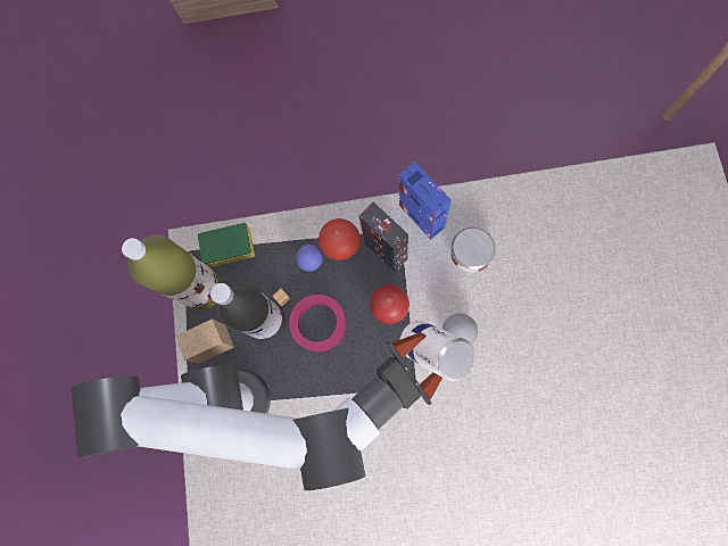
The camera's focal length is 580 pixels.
The camera is separated from the surface at (482, 254) by 111.8 cm.
The depth of the box at (204, 341) is 106.9 cm.
A string stretched from the box at (204, 341) to the ball at (462, 327) would measure 47.5 cm.
The estimated distance from the surface at (313, 453) to the can at (472, 249) is 51.1 cm.
The straight-line distance between the surface at (482, 254) and the surface at (204, 33) is 159.9 cm.
The distance between the camera and the ball at (462, 327) comes out to 105.8 cm.
Out of the surface at (199, 209) and the can at (472, 249), the one further from the camera is the surface at (199, 209).
